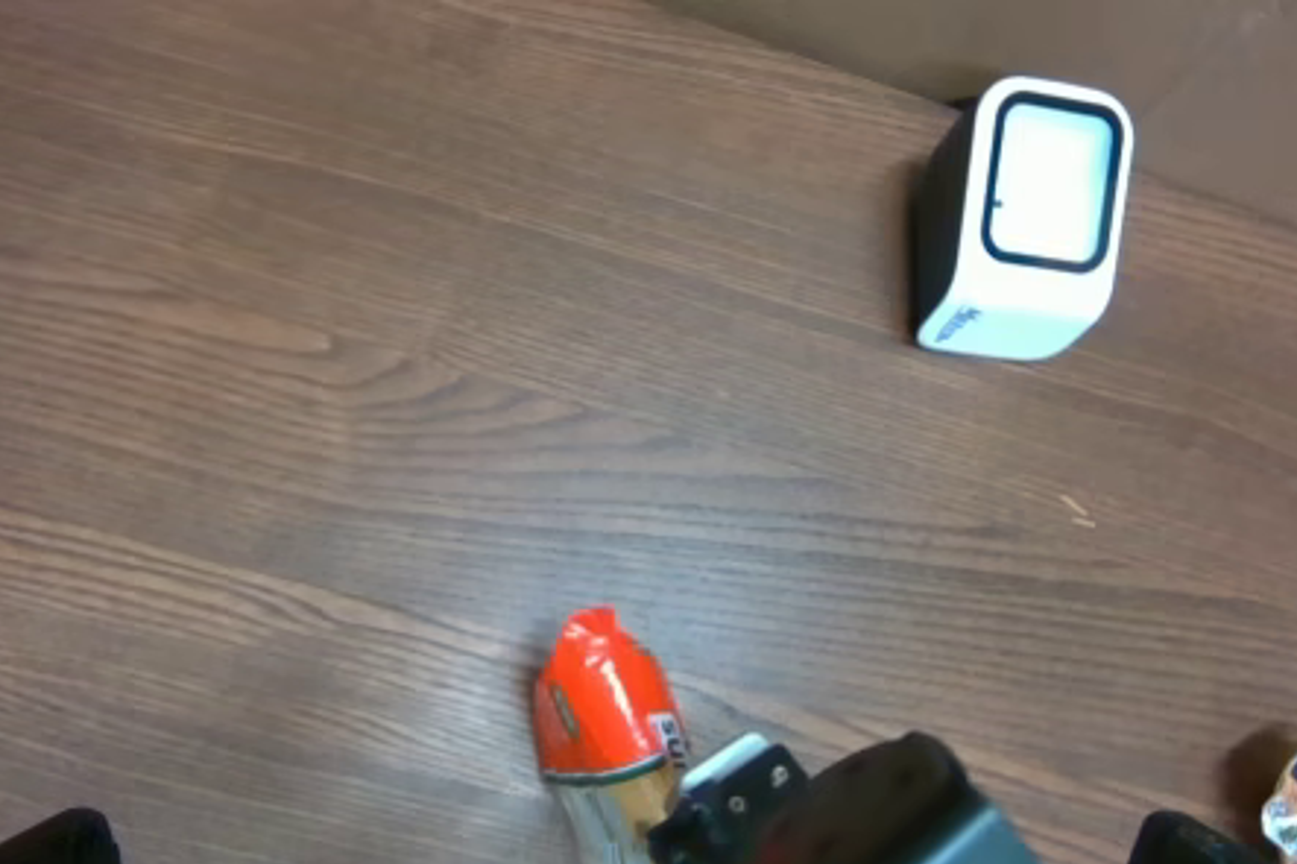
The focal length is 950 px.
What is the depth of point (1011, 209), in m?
0.476
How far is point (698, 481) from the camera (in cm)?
48.8
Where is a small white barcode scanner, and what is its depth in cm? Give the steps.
Position in the image: (1029, 165)
Edge pixels: (998, 356), (1037, 80)
Size in the image = √((1037 - 998)² + (356 - 80)²) = 279 px
Actual size ≈ 13.8 cm
Depth = focal length × actual size / size in the image = 950 × 13.8 / 279 = 47.0 cm
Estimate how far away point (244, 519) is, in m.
0.440
